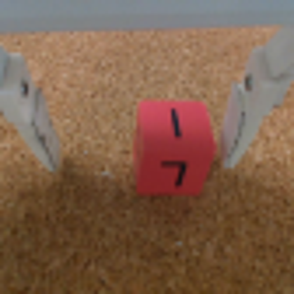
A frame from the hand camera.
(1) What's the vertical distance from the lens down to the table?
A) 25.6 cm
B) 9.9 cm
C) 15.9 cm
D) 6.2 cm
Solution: C) 15.9 cm
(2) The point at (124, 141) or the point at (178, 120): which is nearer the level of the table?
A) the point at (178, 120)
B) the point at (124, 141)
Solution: B) the point at (124, 141)
